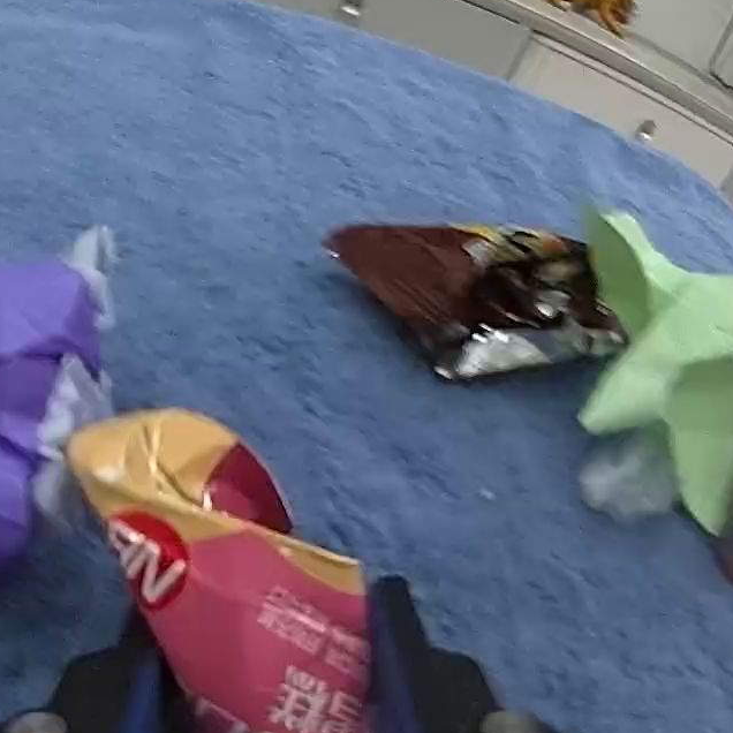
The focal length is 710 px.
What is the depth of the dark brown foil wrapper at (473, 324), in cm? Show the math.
Actual size ≈ 4.1 cm
Opposite edges: (472, 377), (475, 228)
Apparent size = √((475 − 472)² + (377 − 228)²) = 149 px
Depth = focal length × actual size / apparent size = 710 × 4.1 / 149 = 19.5 cm
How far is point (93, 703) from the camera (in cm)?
8.4
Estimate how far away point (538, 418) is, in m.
0.196
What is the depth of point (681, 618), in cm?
16.7
